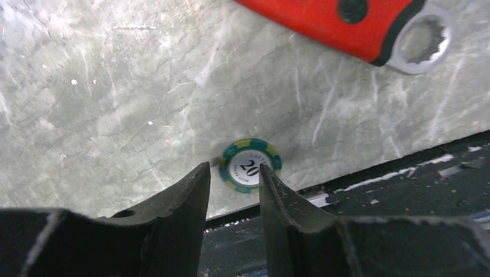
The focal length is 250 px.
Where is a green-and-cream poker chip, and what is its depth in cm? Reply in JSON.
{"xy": [251, 152], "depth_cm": 15.5}
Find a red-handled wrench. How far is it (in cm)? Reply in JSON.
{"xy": [361, 27], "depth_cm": 11.0}
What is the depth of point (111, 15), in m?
0.12
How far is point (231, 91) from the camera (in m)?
0.14
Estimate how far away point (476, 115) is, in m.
0.15
